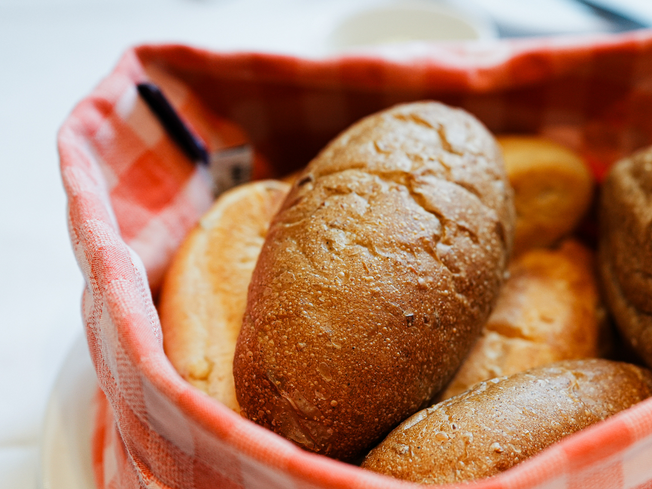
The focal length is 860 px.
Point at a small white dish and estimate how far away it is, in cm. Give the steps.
Position in the image: (410, 24)
Edges: (335, 27), (489, 22)
Apparent span = sqrt((489 - 335)**2 + (27 - 22)**2) = 154 px
True span ~ 8.3 cm
Distance from the camera = focal length * true span / apparent span = 860 * 8.3 / 154 = 46.4 cm
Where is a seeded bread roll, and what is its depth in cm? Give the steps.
Position in the image: (374, 277)
Edges: (289, 435), (465, 113)
Apparent span = sqrt((465 - 289)**2 + (435 - 113)**2) = 367 px
True span ~ 10.2 cm
Distance from the camera = focal length * true span / apparent span = 860 * 10.2 / 367 = 23.9 cm
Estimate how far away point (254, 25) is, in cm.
51.3
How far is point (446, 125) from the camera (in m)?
0.274
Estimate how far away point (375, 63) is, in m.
0.304
